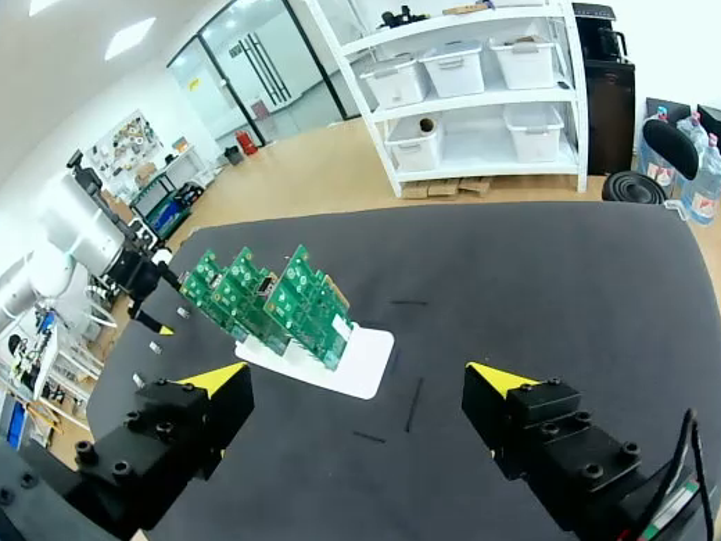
<question>Give me the range from the camera to the point at (279, 393). I need it in m.</question>
<answer>0.324 m</answer>
<question>What's the spatial distance between the point at (587, 104) and the boards located at (269, 303) in m?</question>
<answer>1.520 m</answer>
<question>For this image, determine the depth of the boards located at (269, 303). I need it in m.</question>
<answer>0.211 m</answer>
<question>Quick one: depth of the point at (588, 379) in m?</question>
<answer>0.195 m</answer>
<question>Tell me how far into the scene the point at (302, 488) sits, measured from the camera. I need it in m.</question>
<answer>0.232 m</answer>
<question>depth from camera for the point at (232, 260)
I need it in m.</question>
<answer>0.584 m</answer>
<question>Which is closest to the camera between the point at (587, 104) and the point at (512, 186)?</question>
<answer>the point at (587, 104)</answer>
